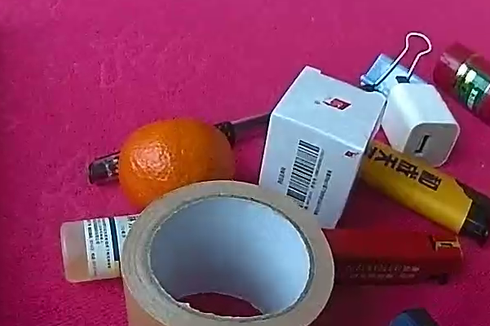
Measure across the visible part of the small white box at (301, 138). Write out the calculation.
Actual size ≈ 3.1 cm
Edges: (269, 125), (359, 163)
Apparent size = √((359 - 269)² + (163 - 125)²) = 98 px
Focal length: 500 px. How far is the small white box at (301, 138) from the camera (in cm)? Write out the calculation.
Depth = focal length × actual size / apparent size = 500 × 3.1 / 98 = 15.8 cm
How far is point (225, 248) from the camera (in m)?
0.144
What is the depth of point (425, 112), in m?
0.195
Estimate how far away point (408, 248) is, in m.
0.157
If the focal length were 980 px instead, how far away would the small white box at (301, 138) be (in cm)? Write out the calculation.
Depth = focal length × actual size / apparent size = 980 × 3.1 / 98 = 31.0 cm
